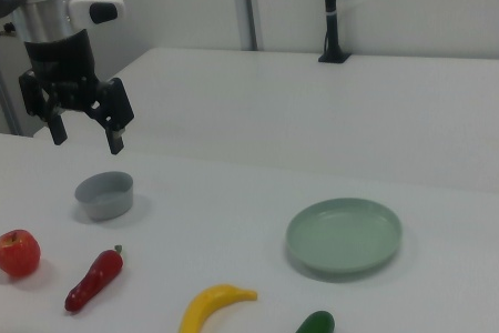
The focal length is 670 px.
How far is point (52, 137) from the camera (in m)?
0.915
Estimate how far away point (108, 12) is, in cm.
79.2
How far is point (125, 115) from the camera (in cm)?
85.4
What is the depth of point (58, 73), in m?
0.806
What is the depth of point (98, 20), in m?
0.791
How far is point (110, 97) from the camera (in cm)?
82.4
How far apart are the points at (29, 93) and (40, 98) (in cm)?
2.7
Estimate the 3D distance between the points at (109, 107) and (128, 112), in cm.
2.9
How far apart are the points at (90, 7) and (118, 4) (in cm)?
3.3
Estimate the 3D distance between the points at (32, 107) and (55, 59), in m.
0.121
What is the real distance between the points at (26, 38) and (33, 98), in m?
0.122
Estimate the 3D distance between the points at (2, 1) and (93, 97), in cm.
19.1
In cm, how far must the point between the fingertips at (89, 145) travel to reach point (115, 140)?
5.7
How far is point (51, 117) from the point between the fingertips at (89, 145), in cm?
6.2
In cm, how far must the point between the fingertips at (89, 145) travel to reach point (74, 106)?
7.1
